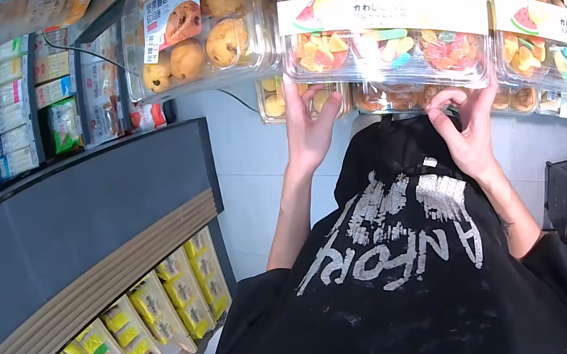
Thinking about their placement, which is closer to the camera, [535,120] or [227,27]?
[227,27]

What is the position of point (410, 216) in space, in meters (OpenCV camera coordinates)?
(0.138, 0.043, 0.272)

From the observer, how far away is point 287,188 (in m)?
0.342

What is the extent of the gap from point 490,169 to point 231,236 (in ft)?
5.767

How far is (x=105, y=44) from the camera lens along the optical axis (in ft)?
3.639

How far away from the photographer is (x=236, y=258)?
1887 millimetres

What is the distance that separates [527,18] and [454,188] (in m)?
0.237

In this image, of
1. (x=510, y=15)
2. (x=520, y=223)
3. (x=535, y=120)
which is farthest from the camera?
(x=535, y=120)

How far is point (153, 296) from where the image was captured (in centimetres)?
128.4

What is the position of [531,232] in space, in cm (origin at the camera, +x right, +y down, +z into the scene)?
(33.1, 7.2, 24.4)

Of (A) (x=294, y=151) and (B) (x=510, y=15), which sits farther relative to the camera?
(A) (x=294, y=151)

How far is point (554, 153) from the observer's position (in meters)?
0.826

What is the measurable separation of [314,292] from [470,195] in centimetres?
23.5

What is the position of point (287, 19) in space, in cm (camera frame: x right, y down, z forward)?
(-0.1, -16.9, 25.5)

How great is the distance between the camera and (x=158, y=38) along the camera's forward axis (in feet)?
0.893

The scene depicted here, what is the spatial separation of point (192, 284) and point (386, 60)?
172.7cm

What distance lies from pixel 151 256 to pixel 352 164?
1.159 m

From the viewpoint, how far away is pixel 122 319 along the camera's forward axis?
109.5 centimetres

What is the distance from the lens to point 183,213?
1.429m

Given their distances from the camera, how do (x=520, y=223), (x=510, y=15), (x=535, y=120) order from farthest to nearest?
(x=535, y=120) → (x=520, y=223) → (x=510, y=15)

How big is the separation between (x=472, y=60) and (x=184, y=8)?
0.310m

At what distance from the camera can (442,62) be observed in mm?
223
